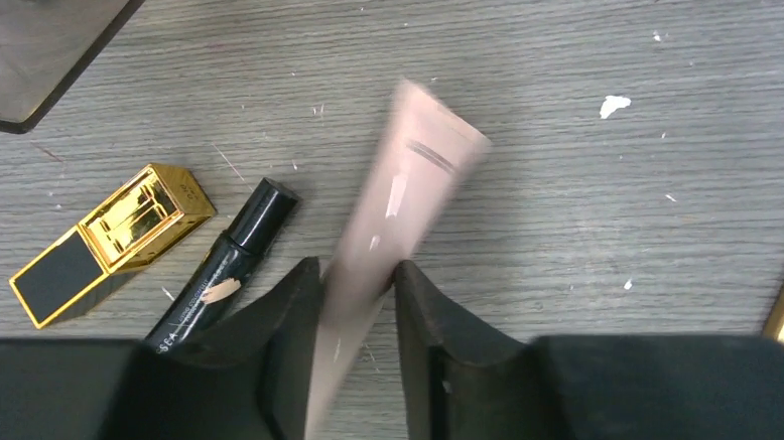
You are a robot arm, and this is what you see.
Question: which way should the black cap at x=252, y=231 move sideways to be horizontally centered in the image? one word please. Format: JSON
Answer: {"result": "right"}

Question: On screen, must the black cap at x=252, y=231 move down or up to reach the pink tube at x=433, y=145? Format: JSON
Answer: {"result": "up"}

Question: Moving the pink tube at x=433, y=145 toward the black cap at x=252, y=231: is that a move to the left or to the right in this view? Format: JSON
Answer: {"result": "left"}

